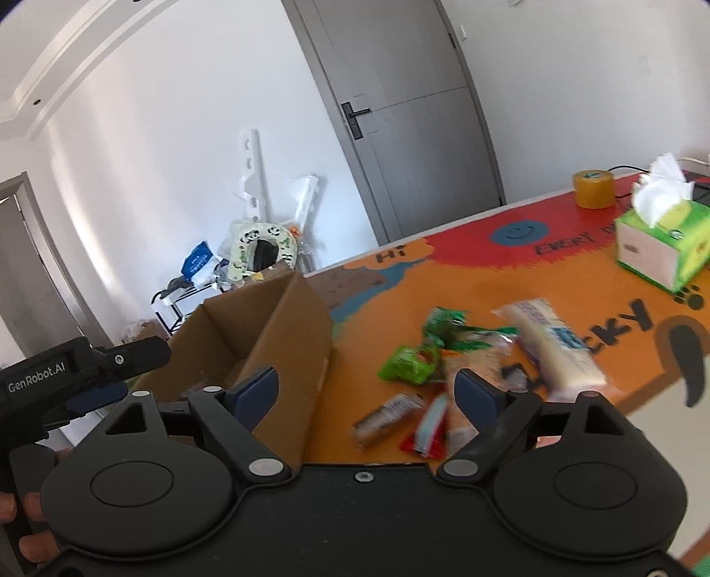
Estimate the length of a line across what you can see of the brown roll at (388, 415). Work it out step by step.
True span ≈ 6.3 cm
Opposite edges: (353, 438), (419, 396)
Apparent span = √((419 − 353)² + (438 − 396)²) = 78 px
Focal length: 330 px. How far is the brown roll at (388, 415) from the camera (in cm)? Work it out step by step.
Depth = focal length × true span / apparent span = 330 × 6.3 / 78 = 26.7 cm
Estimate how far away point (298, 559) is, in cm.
3.5
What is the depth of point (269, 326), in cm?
26.7
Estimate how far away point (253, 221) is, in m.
1.778
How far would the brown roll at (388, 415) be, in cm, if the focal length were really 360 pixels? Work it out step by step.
Depth = focal length × true span / apparent span = 360 × 6.3 / 78 = 29.1 cm
